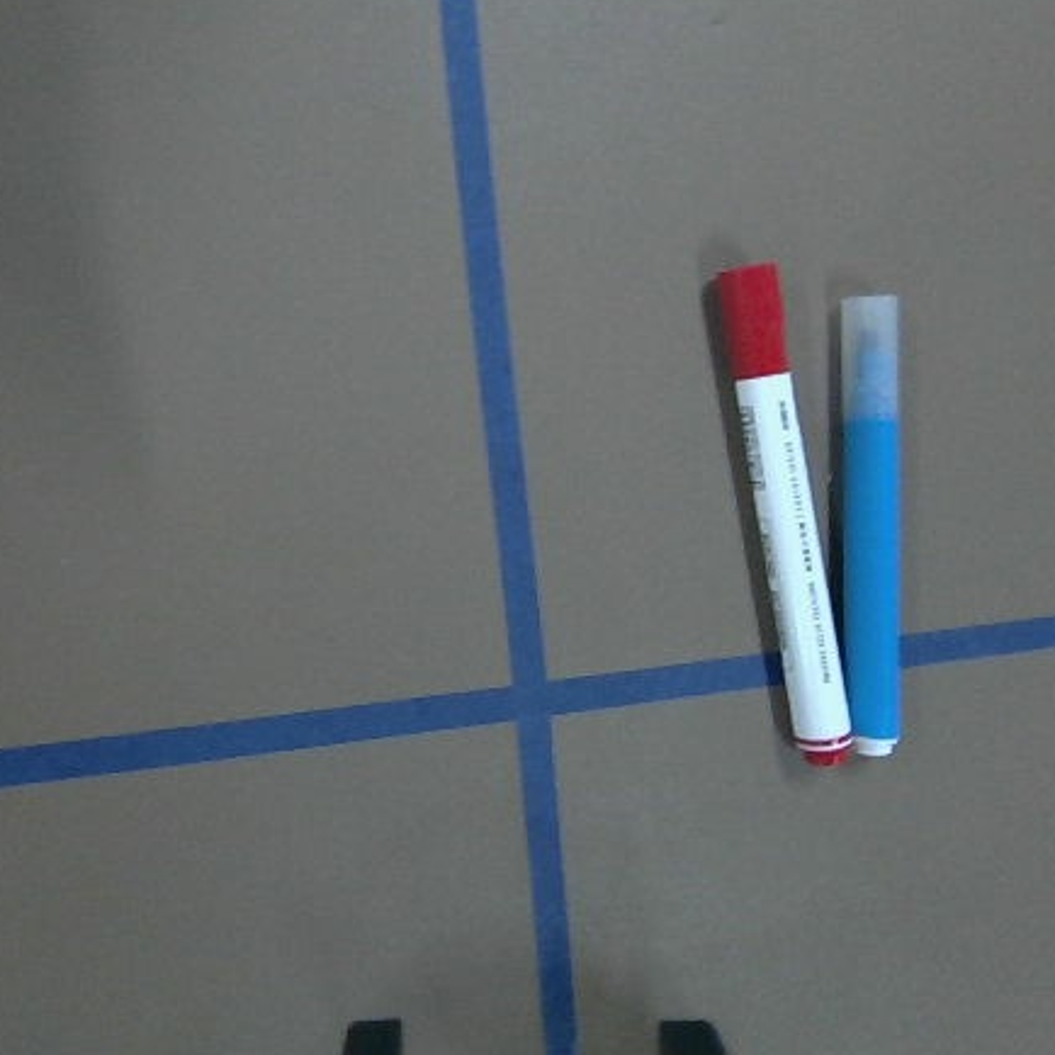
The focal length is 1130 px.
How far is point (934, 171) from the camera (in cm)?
33.3
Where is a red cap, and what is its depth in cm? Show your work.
Location: (749, 290)
Opposite edges: (744, 265), (762, 375)
Size in pixels = sqrt((762 - 744)^2 + (375 - 265)^2) = 111 px
Real size ≈ 3.1 cm
Distance = focal length * real size / size in pixels = 1130 * 3.1 / 111 = 31.6 cm
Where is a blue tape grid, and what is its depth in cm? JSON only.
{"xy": [533, 701], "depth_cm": 31.7}
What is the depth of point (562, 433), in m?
0.315
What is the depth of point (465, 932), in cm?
31.6
